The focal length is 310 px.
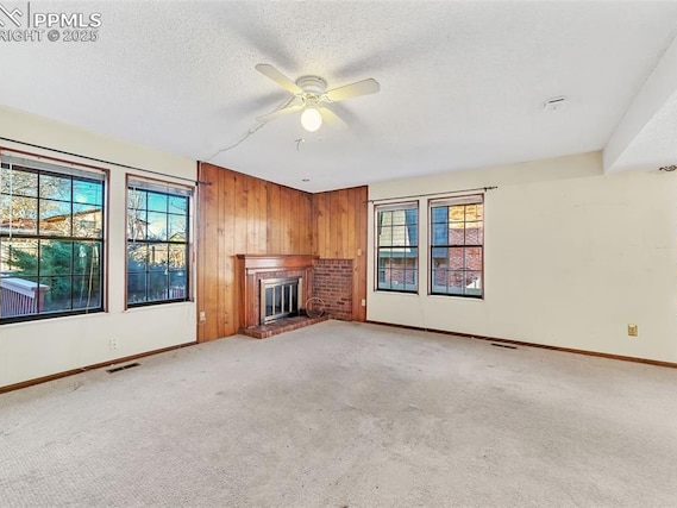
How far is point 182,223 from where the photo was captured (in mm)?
4154

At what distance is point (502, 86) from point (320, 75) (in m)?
1.39

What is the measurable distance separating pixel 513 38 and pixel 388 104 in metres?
1.00

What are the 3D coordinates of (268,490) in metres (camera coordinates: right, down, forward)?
(-0.37, 1.23, 1.60)

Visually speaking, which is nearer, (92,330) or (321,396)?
(321,396)

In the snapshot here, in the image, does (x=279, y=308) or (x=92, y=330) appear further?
(x=279, y=308)

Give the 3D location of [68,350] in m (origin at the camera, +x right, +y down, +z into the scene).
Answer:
(-2.70, 0.96, 3.05)

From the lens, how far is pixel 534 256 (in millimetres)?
4236

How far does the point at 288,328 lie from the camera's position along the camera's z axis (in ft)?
16.1

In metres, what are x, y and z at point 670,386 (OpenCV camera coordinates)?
(3.12, 1.24, 2.97)

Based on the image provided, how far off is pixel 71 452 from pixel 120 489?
22.9 inches

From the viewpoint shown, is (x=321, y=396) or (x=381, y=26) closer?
(x=381, y=26)

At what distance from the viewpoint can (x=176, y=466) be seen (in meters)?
1.75

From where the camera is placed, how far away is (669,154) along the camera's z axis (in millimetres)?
3069

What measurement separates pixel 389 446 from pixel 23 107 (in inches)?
160

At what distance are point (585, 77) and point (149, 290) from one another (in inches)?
187

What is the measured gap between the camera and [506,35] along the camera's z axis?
1.83 metres

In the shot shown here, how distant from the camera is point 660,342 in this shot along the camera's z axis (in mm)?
3551

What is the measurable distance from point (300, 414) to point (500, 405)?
5.34 feet

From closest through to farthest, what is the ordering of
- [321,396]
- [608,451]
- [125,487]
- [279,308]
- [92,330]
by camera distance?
[125,487], [608,451], [321,396], [92,330], [279,308]

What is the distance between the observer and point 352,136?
3.37 meters

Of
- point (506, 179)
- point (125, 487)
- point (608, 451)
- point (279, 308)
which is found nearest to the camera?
point (125, 487)

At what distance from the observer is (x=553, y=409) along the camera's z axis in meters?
2.49
